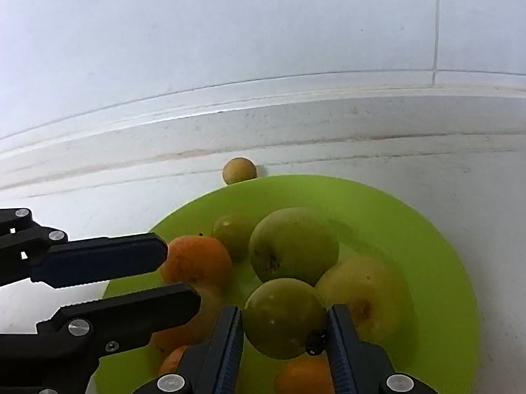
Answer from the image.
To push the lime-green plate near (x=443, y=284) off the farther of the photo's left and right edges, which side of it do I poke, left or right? Right
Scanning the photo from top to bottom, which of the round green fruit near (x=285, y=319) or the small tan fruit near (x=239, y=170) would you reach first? The small tan fruit
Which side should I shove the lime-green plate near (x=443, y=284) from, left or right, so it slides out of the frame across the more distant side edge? Right
